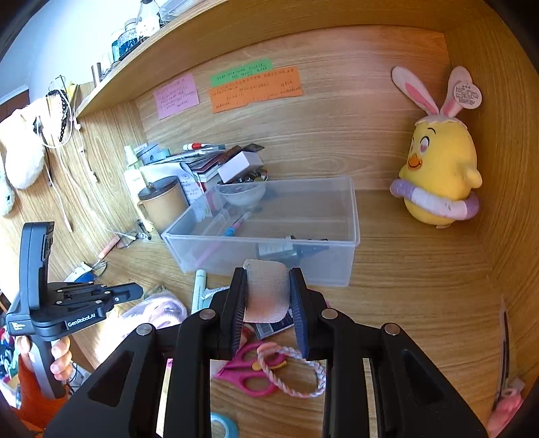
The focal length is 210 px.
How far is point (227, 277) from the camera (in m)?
0.288
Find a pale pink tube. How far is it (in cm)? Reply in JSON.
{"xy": [266, 290], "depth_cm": 11.2}
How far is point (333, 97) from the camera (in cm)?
32.6
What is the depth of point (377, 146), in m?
0.348
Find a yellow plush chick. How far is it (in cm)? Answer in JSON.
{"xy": [441, 175], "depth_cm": 20.1}
